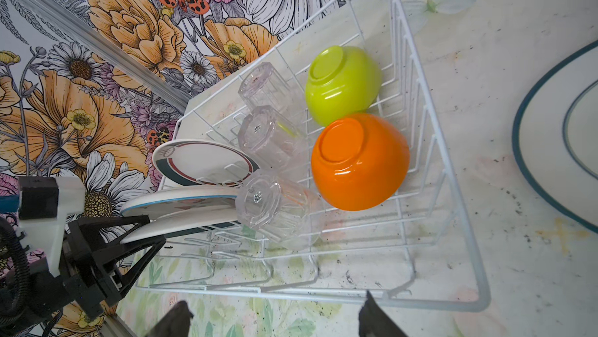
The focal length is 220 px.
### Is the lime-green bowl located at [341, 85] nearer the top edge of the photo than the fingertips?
Yes.

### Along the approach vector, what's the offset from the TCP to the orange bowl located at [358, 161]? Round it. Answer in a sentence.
In the gripper's forward direction, the gap from the tips to the orange bowl located at [358, 161] measures 0.15 m.

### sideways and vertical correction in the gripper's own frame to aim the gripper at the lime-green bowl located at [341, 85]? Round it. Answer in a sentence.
To line the gripper up with the lime-green bowl located at [341, 85] in its own frame, it should move 0.09 m right and 0.07 m up.

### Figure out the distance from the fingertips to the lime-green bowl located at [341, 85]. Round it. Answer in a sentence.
The lime-green bowl located at [341, 85] is located 0.27 m from the end effector's fingertips.

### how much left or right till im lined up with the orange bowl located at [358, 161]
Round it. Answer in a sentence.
The side-to-side move that centers the gripper on the orange bowl located at [358, 161] is 0.09 m right.

